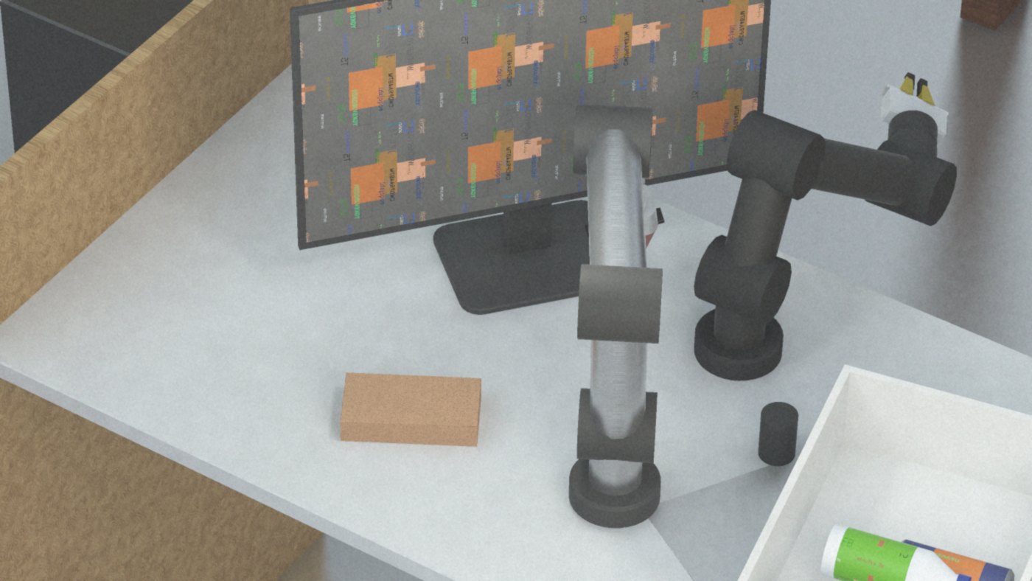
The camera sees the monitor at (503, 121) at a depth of 4.71 m.
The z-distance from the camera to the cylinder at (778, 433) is 4.57 m.
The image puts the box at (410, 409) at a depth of 4.63 m.
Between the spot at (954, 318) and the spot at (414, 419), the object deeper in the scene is the spot at (954, 318).
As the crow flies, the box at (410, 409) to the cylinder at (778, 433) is 0.44 m.
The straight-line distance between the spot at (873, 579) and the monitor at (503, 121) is 0.75 m.
